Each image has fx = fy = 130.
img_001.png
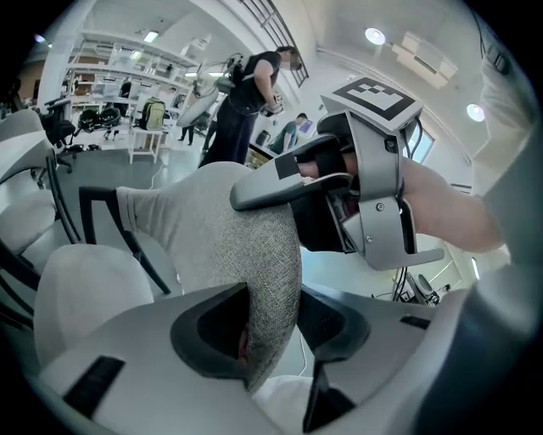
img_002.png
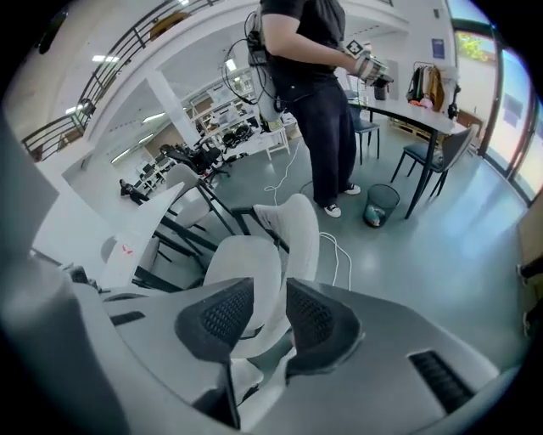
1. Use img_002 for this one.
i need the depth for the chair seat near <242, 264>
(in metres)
0.57 metres.
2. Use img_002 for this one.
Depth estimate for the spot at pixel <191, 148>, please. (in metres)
2.13 metres.
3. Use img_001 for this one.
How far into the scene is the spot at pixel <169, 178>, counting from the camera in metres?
1.31 metres.
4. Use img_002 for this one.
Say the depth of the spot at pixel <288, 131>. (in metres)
2.58 metres.
